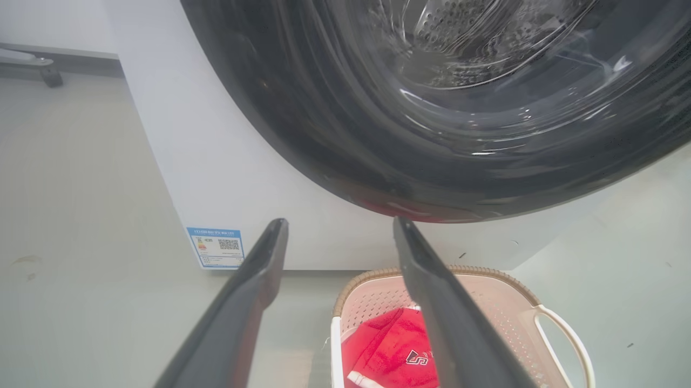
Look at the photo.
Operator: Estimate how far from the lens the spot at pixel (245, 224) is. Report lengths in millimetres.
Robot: ~354mm
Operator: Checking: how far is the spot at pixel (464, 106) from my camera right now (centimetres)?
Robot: ~24.5cm
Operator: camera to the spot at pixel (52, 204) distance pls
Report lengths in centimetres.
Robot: ~48.3cm
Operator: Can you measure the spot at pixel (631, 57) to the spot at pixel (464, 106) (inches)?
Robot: ~5.4in
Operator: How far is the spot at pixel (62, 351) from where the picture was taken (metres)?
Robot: ~0.341m
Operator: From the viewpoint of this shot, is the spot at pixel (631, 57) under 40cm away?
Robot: yes
